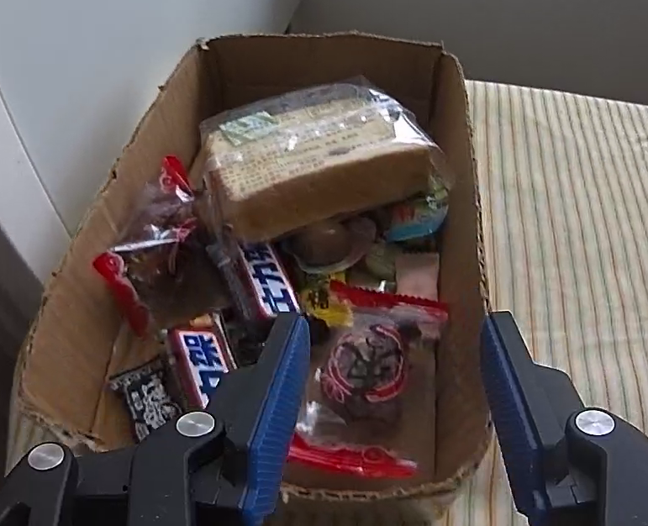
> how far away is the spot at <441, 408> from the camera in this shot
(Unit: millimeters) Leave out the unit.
208
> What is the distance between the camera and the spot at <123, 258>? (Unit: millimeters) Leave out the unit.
215
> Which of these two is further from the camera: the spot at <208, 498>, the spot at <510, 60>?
spot at <510, 60>
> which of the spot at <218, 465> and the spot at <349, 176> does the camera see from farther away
spot at <349, 176>
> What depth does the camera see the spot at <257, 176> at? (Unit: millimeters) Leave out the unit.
236
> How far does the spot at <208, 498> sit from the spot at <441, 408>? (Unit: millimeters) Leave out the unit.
154
